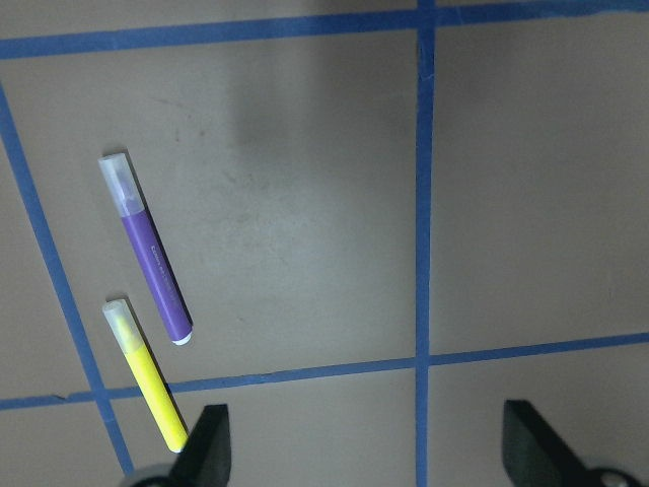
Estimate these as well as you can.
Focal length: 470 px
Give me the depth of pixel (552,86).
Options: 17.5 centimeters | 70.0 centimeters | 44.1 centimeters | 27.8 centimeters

27.8 centimeters

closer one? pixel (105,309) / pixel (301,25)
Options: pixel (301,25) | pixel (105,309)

pixel (301,25)

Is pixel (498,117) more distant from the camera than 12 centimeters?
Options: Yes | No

Yes

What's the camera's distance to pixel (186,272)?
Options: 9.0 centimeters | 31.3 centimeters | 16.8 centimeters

31.3 centimeters

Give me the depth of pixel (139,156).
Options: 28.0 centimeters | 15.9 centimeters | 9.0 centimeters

28.0 centimeters

